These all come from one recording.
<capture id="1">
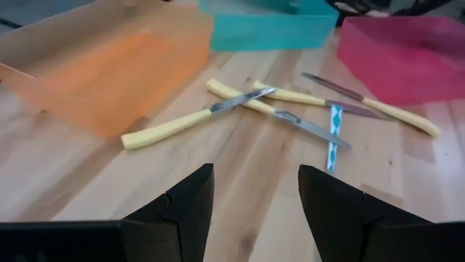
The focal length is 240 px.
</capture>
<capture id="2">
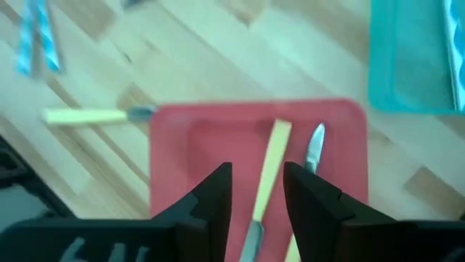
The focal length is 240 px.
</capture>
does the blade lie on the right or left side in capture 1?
right
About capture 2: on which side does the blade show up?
right
